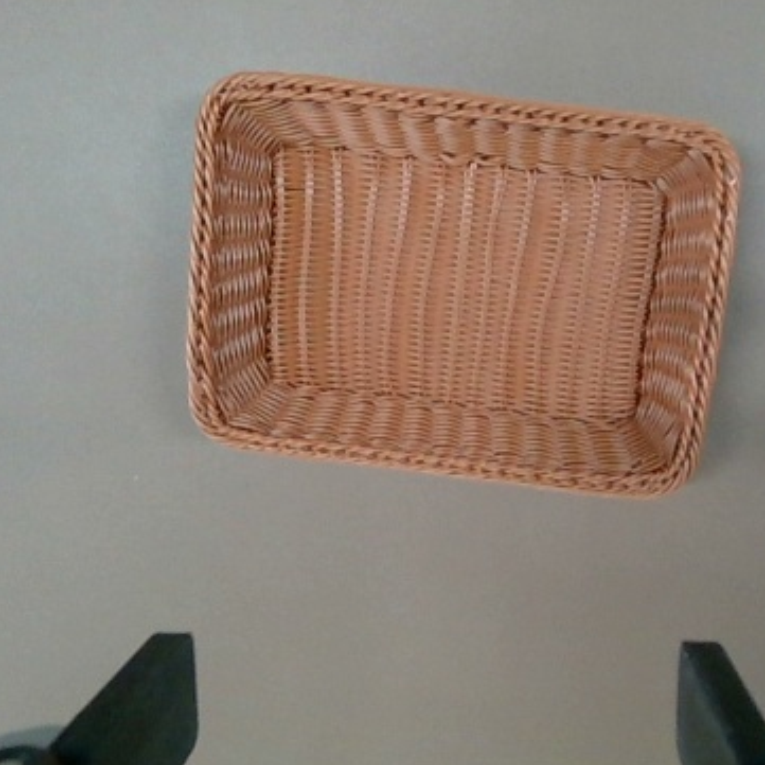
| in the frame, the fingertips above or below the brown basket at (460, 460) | below |
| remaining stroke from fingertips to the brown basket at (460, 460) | 39 cm |
